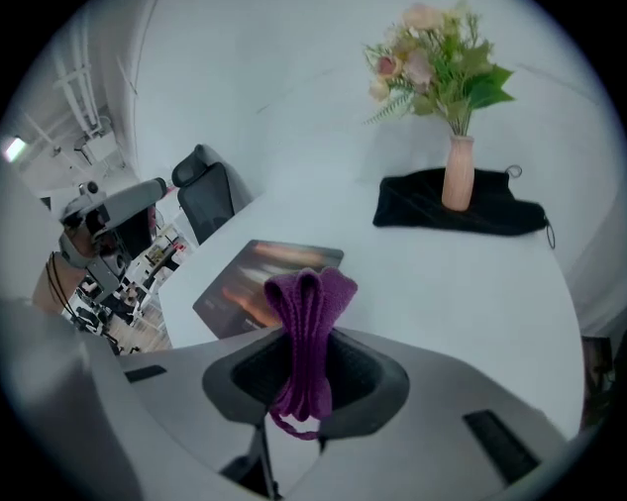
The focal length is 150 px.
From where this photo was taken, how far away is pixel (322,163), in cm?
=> Approx. 45.4 cm.
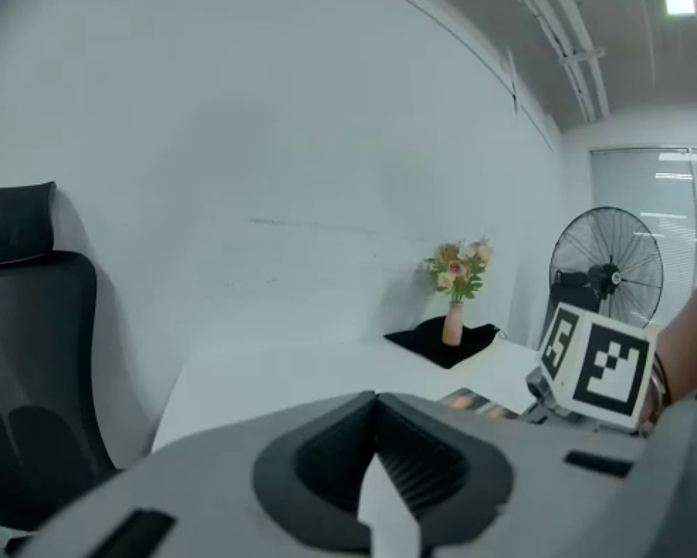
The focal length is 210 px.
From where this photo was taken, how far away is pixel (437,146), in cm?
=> Approx. 65.2 cm.
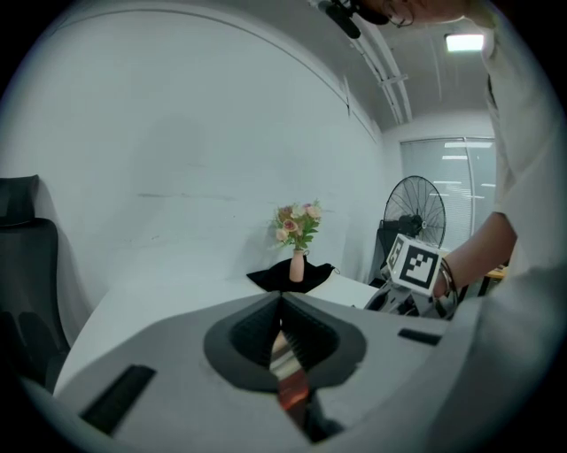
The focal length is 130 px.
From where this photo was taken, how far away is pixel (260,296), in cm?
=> Approx. 9.4 cm.
